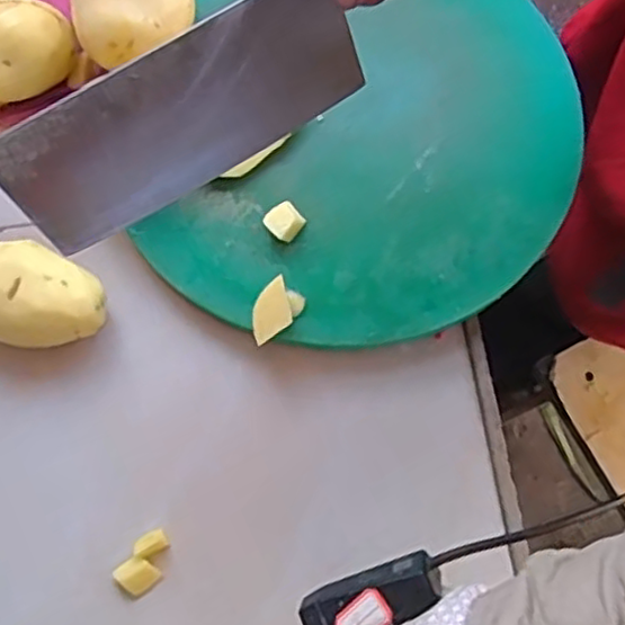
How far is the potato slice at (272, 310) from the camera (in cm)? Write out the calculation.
Edges: (278, 275), (258, 346)
Real size ~ 5.6 cm
Apparent size = sqrt((278 - 258)**2 + (346 - 275)**2) = 74 px
Focal length ~ 740 px
Distance = focal length * real size / apparent size = 740 * 5.6 / 74 = 56.0 cm
